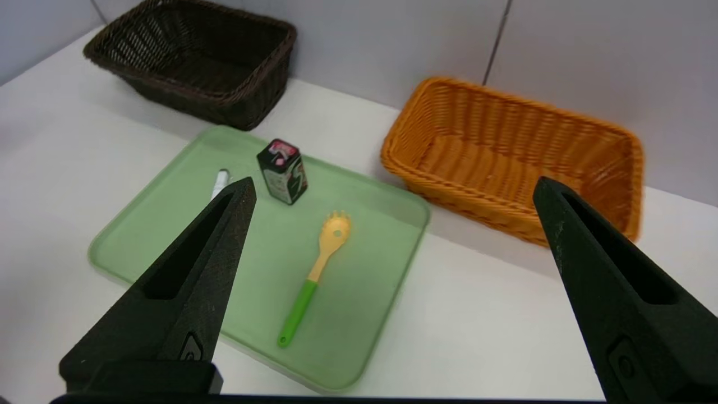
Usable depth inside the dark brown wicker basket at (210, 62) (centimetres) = 9.2
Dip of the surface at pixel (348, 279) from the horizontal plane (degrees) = 0
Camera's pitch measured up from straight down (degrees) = 35
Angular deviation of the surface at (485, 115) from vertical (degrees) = 11
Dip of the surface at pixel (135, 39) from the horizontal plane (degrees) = 81
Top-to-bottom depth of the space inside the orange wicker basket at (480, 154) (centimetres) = 8.2
